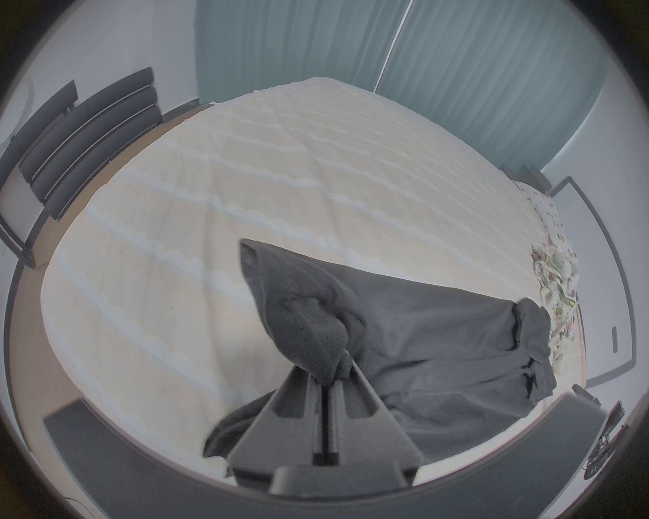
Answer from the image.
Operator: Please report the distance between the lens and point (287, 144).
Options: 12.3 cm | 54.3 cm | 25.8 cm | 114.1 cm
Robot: 25.8 cm
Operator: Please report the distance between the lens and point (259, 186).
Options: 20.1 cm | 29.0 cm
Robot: 20.1 cm
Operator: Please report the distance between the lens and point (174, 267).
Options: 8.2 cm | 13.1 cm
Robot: 13.1 cm
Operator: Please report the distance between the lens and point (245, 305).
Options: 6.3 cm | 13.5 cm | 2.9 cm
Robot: 13.5 cm
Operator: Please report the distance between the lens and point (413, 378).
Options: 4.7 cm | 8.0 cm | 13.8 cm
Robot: 13.8 cm
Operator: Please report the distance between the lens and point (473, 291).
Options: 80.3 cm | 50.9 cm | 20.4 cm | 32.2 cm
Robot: 20.4 cm
